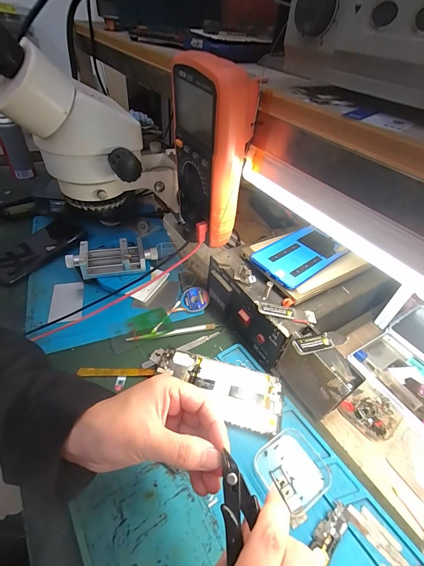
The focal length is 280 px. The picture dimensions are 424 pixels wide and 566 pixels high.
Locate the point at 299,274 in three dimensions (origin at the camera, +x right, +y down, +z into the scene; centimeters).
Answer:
(11.5, -1.2, 36.8)

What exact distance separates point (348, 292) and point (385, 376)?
0.419 feet

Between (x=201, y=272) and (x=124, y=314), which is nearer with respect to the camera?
(x=124, y=314)

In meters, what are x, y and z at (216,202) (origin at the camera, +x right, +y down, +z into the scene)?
(0.005, -0.085, 0.296)

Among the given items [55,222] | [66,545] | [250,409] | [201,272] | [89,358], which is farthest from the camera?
[55,222]

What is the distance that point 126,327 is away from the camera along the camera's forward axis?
0.411m

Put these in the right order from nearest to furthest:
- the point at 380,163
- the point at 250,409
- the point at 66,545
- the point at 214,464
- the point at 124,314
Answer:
the point at 380,163
the point at 214,464
the point at 66,545
the point at 250,409
the point at 124,314

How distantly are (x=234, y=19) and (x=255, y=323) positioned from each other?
1.654 ft

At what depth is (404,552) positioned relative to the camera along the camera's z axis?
0.843 ft

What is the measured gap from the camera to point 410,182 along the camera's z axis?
169mm

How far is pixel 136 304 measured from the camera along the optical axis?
44.5 centimetres

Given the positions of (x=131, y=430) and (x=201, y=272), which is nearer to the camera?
(x=131, y=430)

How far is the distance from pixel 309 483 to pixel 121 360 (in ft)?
0.849

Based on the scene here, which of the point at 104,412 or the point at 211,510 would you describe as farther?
the point at 211,510

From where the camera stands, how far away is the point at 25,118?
11.13 inches

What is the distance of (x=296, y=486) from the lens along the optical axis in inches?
11.20

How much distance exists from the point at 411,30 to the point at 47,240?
643mm

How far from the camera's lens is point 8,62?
10.66 inches

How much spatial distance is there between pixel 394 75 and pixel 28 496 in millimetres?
426

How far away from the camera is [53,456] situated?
0.756 feet

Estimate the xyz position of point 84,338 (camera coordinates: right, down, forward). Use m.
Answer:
(-0.180, 0.078, 0.396)

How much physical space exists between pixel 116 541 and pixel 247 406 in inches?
6.79

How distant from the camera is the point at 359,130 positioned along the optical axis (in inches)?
7.28
